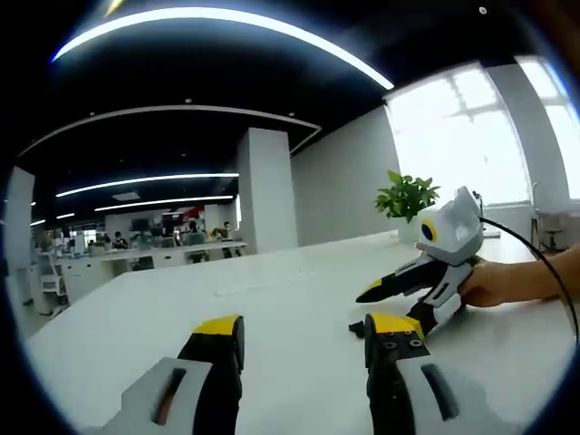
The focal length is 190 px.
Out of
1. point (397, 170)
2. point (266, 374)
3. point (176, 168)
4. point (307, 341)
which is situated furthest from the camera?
point (176, 168)

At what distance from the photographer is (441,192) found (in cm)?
176.4

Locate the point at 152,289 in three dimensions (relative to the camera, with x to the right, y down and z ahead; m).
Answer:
(-0.372, 0.155, 0.366)

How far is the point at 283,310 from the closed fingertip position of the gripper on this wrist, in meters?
0.167

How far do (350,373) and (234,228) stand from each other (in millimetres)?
5331

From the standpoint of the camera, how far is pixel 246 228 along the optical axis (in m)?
2.994

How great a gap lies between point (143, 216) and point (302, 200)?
164.80 inches

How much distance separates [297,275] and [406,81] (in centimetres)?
282.3

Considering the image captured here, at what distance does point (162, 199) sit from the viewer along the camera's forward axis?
436.5 centimetres

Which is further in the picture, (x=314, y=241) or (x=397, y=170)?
(x=314, y=241)

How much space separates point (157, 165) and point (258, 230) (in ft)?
10.322

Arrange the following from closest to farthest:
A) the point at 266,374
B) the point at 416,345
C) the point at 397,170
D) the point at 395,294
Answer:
1. the point at 416,345
2. the point at 266,374
3. the point at 395,294
4. the point at 397,170

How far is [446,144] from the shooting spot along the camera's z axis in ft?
5.256

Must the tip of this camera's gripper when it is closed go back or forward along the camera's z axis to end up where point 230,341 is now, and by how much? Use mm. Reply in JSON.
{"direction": "back", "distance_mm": 49}

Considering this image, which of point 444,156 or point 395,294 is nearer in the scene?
point 395,294

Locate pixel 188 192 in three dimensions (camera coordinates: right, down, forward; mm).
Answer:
(-3180, -1039, 4837)

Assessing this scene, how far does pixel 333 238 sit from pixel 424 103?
106.40 inches

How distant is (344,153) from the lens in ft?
9.933

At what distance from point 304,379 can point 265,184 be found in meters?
2.937

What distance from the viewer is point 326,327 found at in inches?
8.17

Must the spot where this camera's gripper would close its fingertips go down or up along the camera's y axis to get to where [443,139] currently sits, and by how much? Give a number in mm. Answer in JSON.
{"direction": "up", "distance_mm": 1114}

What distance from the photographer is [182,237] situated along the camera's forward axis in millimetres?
3791

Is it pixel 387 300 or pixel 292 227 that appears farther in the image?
pixel 292 227

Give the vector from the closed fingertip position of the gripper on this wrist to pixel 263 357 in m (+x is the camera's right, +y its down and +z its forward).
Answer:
(-0.032, 0.075, 0.030)

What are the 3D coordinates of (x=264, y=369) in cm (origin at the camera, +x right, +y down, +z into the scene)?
(-3.1, 12.5, 13.5)

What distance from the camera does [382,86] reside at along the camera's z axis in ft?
5.673

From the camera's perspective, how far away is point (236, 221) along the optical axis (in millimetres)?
5185
